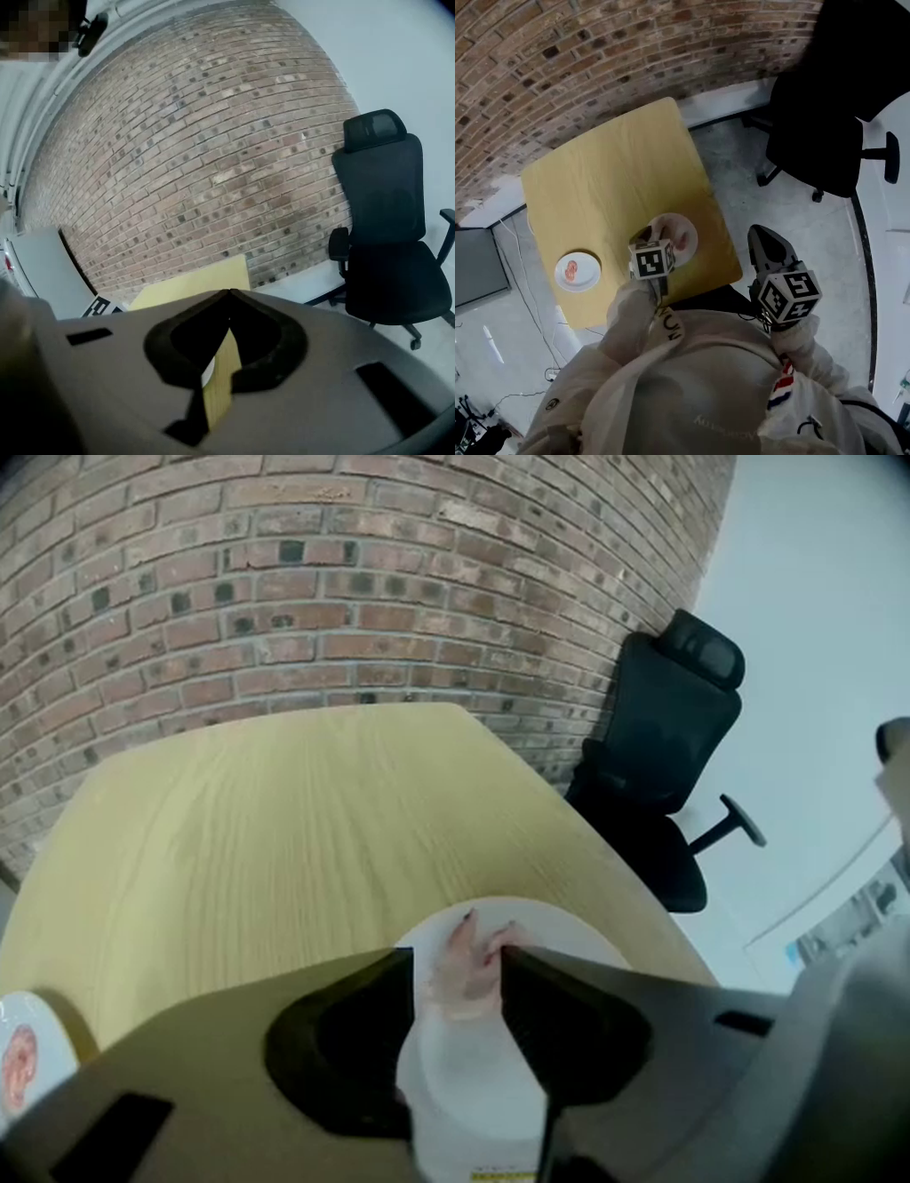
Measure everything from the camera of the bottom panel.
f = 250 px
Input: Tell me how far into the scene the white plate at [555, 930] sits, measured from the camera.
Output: About 13.9 cm
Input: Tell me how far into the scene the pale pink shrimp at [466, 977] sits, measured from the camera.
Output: About 11.4 cm
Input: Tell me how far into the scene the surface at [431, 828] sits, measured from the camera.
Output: About 19.7 cm
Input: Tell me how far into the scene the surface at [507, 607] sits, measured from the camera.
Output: About 48.0 cm
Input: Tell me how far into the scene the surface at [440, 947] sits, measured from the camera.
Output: About 12.3 cm
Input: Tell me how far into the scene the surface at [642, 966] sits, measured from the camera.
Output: About 13.4 cm
